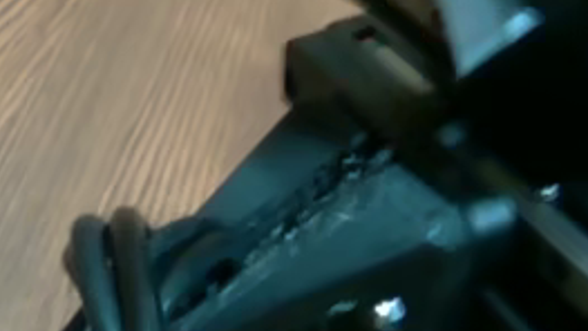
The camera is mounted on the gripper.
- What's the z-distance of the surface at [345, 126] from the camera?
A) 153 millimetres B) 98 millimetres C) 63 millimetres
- A
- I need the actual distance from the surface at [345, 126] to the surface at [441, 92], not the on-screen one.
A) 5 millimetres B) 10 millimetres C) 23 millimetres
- C
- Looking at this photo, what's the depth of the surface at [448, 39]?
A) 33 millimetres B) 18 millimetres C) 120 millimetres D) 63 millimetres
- C
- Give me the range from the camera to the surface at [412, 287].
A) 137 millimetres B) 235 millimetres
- A
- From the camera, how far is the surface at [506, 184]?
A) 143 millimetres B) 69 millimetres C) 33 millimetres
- A
